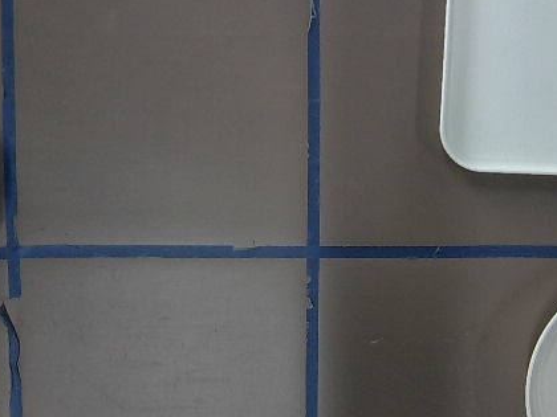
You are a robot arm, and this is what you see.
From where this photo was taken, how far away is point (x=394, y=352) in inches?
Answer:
~19 inches
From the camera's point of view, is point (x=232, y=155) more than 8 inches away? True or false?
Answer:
true
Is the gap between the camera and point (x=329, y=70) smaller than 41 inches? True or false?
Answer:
true
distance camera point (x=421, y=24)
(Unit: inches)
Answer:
~19 inches
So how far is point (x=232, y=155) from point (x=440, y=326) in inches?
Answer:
~9 inches
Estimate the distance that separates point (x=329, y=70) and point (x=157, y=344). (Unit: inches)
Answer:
~10 inches
